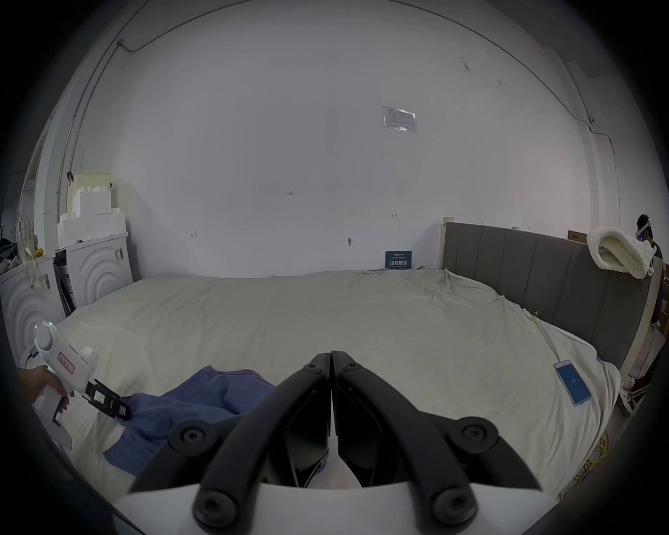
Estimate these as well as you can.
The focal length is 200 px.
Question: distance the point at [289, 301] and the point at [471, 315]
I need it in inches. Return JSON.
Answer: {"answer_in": 25.9}

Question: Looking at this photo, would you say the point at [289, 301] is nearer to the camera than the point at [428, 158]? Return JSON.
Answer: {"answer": true}

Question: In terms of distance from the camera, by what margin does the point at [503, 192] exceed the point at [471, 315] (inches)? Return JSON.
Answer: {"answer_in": 23.0}

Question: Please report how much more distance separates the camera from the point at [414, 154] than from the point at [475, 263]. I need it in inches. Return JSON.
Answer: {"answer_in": 9.5}

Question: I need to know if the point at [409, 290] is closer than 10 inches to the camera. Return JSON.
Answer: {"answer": false}

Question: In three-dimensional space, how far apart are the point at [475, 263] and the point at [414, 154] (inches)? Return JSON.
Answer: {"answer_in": 29.3}

